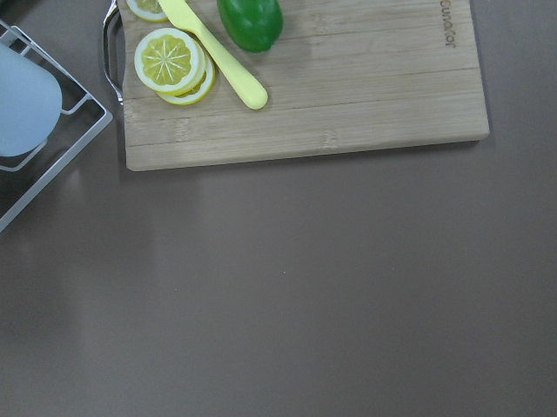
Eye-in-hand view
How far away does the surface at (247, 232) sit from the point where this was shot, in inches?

14.7 in

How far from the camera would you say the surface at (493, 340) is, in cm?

36.0 cm

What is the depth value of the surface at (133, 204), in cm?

37.7 cm

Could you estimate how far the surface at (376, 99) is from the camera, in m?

0.368 m

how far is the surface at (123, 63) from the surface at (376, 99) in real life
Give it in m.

0.243 m

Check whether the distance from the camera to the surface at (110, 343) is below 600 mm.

yep

